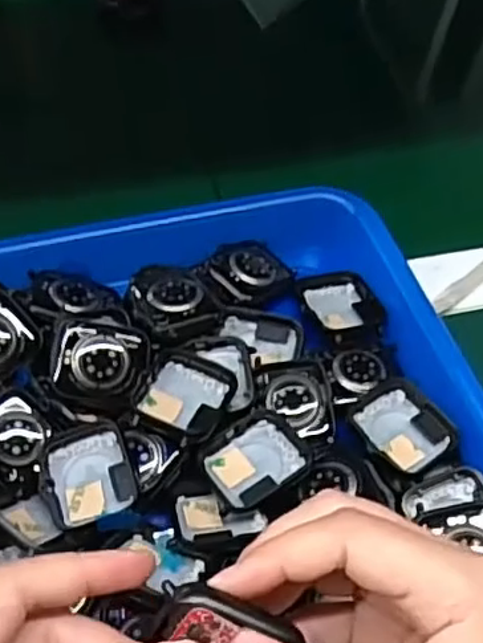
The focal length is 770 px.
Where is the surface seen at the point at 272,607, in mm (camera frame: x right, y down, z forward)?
(10, 93, 241)

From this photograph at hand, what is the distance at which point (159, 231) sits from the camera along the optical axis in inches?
15.54

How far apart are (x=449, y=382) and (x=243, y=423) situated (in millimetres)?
95

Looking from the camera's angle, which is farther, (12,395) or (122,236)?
(122,236)

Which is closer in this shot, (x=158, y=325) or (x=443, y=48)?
(x=158, y=325)

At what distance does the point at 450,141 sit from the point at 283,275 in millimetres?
1750

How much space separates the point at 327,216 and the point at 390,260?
4.1cm

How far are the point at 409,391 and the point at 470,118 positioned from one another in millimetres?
1772

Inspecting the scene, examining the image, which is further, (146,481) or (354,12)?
(354,12)

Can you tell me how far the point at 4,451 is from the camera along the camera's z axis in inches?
12.08

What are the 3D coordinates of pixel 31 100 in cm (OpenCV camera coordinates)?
(-31.2, -32.2, 118.3)

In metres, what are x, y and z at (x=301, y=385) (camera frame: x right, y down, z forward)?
(0.026, 0.028, 0.339)

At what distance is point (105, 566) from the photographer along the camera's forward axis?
0.699 feet

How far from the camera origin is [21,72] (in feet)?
3.81

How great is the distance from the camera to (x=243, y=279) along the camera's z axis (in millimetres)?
381

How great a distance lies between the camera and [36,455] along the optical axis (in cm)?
30.8

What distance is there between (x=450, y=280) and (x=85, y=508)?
235 millimetres

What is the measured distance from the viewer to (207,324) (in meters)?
0.34

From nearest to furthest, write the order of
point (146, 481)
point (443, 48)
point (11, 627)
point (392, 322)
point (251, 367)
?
point (11, 627) → point (146, 481) → point (251, 367) → point (392, 322) → point (443, 48)

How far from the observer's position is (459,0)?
1.73 meters

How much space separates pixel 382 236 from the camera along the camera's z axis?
0.40 meters

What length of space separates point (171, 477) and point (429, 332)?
14.0cm

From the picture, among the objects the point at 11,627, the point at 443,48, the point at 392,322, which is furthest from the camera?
the point at 443,48
